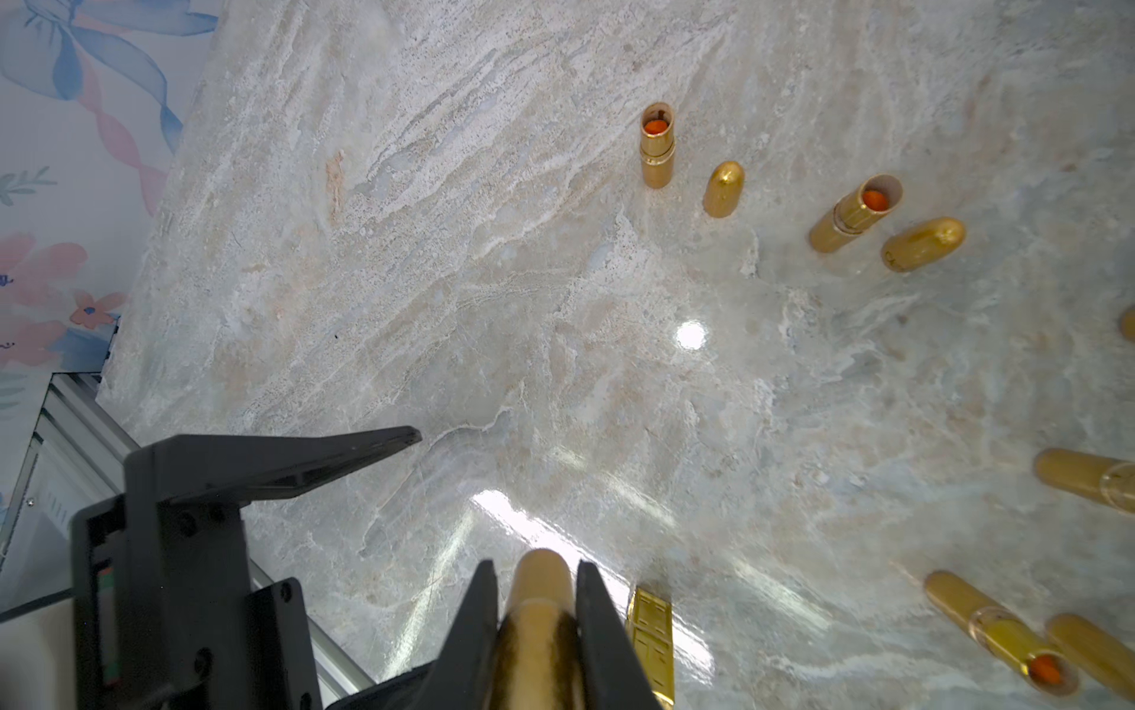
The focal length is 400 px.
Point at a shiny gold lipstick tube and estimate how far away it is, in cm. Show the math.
Position in the image: (849, 220)
Edges: (811, 245), (899, 181)
Span in the image = √((899 - 811)² + (245 - 181)²) = 109 px
Physical span ≈ 5.1 cm
Distance = focal length × physical span / span in the image = 400 × 5.1 / 109 = 18.7 cm
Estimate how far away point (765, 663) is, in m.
0.23
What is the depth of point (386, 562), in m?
0.30
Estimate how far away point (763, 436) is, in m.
0.23
